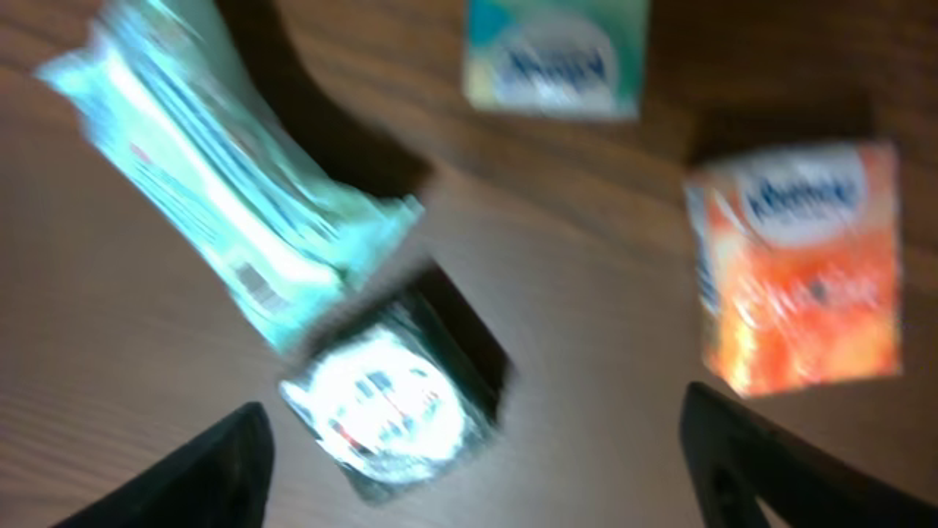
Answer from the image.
If the image were flipped left-to-right, on which side of the teal packet located at 554,50 would the green packet located at 290,233 be, right or left?
=> Right.
If this photo were flipped horizontally, which side of the green packet located at 290,233 would the teal packet located at 554,50 appear on, left or right?
=> Left.
